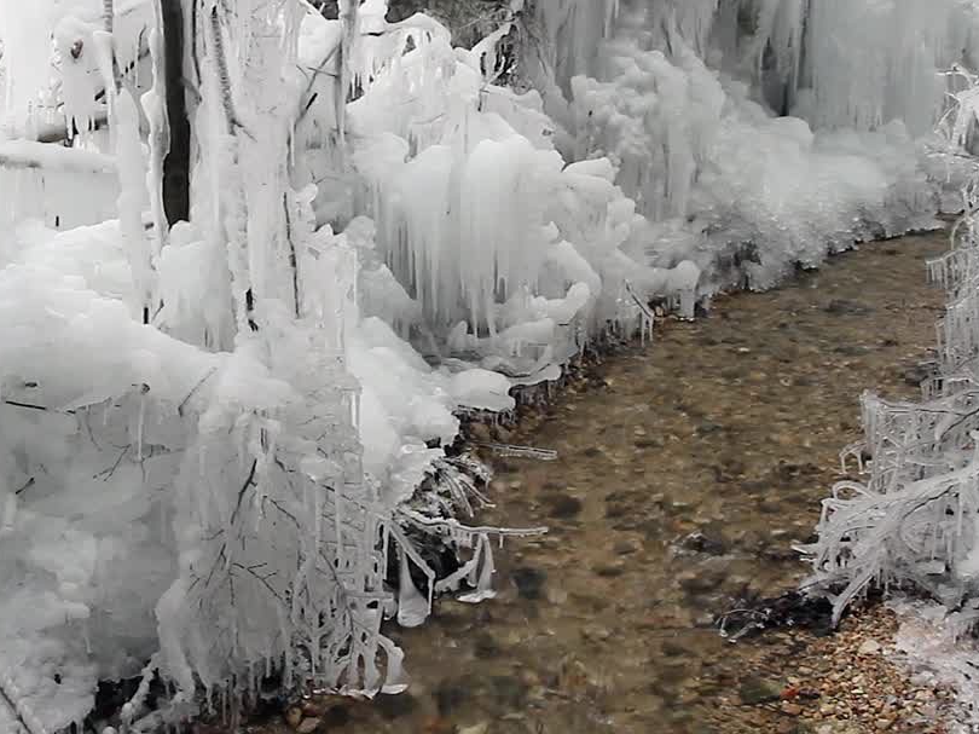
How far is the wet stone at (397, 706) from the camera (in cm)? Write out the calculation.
Edge pixels: (371, 705), (416, 698)
Actual span ≈ 15.0 cm
Span in pixels = sqrt((416 - 371)^2 + (705 - 698)^2) = 46 px
Focal length ≈ 1190 px
Distance from the camera = focal length * actual span / span in pixels = 1190 * 15.0 / 46 = 388.0 cm
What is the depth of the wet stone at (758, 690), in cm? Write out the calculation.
Edge pixels: (738, 687), (785, 687)
Actual span ≈ 15.6 cm
Span in pixels = 785 - 738 = 47 px
Distance from the camera = focal length * actual span / span in pixels = 1190 * 15.6 / 47 = 395.0 cm
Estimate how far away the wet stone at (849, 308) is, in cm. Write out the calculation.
Edge pixels: (823, 307), (869, 307)
Actual span ≈ 30.5 cm
Span in pixels = 869 - 823 = 46 px
Distance from the camera = focal length * actual span / span in pixels = 1190 * 30.5 / 46 = 789.0 cm
